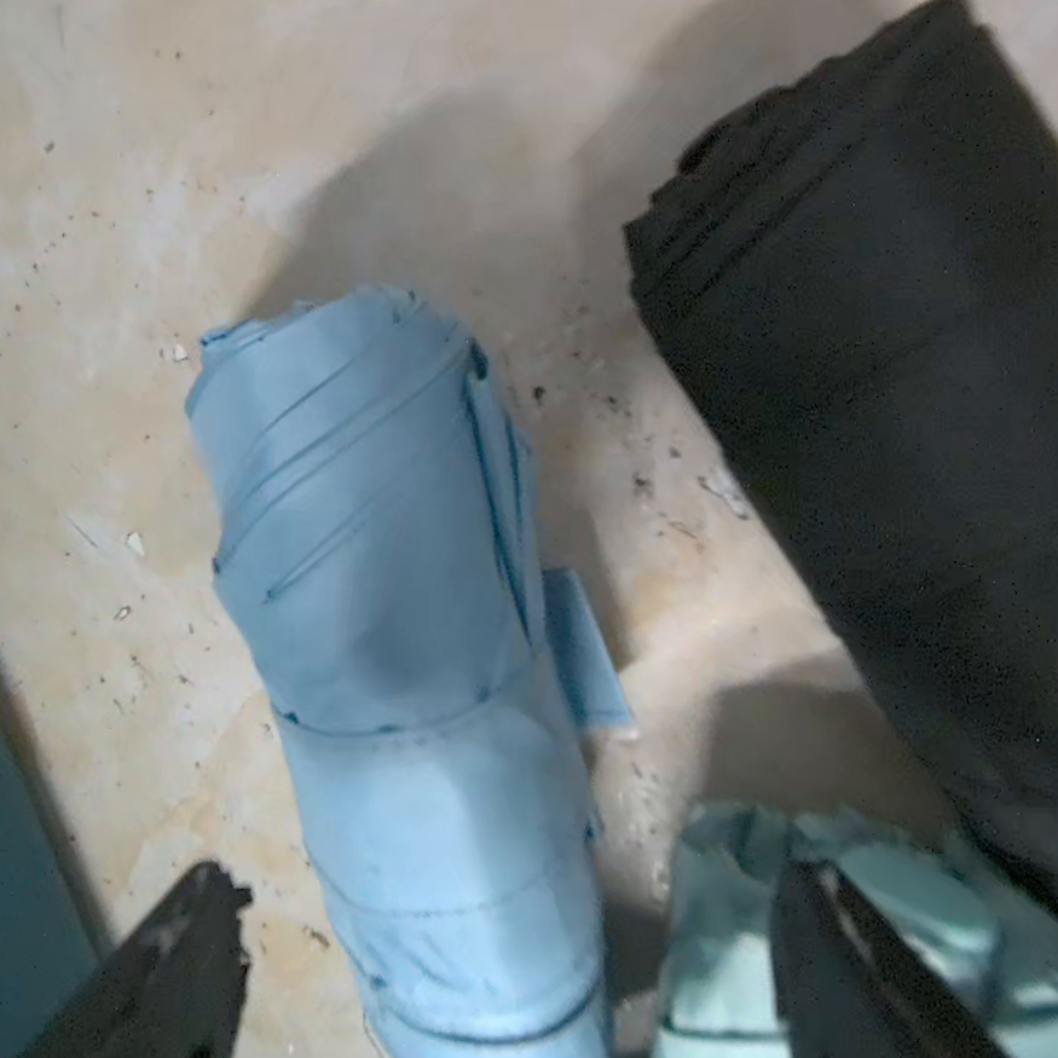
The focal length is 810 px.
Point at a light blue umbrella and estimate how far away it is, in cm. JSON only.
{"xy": [429, 660], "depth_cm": 12.1}
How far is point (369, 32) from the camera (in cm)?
17.2
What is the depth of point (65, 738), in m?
0.201
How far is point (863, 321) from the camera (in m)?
0.111
